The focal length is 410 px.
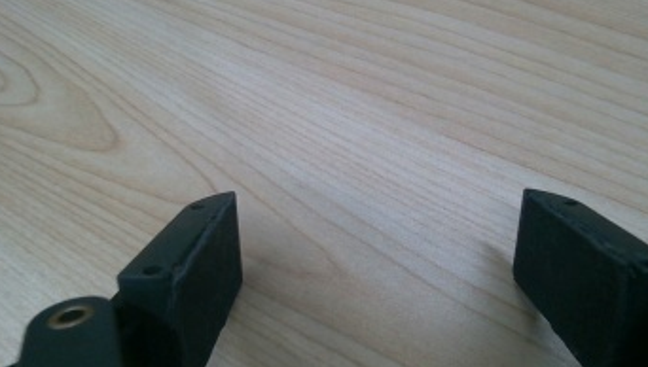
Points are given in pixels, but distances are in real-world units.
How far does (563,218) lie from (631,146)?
0.075 metres

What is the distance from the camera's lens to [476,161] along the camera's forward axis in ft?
0.401

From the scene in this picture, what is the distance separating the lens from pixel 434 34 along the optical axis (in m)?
0.149

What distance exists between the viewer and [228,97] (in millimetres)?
138

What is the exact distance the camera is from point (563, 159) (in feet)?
0.398

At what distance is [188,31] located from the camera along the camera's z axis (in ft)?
0.508

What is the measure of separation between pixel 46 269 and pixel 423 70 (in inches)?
4.99

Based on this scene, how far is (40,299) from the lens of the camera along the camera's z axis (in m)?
0.107

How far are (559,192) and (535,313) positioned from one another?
3.8 cm

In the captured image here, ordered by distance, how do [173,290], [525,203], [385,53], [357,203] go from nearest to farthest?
[173,290] → [525,203] → [357,203] → [385,53]

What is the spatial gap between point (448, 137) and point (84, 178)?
0.362 ft

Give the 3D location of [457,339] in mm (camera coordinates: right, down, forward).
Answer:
(32, 38, 98)

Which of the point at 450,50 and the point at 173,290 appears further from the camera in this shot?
the point at 450,50

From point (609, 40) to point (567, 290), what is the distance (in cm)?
11.9

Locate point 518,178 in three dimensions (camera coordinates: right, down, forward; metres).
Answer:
(0.058, -0.001, 0.119)

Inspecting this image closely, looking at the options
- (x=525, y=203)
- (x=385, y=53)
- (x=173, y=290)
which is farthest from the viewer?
(x=385, y=53)

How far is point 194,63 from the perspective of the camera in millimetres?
147

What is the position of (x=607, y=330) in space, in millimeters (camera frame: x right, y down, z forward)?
(45, 23, 62)

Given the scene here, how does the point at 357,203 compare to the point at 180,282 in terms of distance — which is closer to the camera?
the point at 180,282

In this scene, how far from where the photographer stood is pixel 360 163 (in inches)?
4.86

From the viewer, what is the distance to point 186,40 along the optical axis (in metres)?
0.152

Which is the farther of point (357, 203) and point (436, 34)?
point (436, 34)

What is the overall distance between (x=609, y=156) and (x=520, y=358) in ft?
0.230
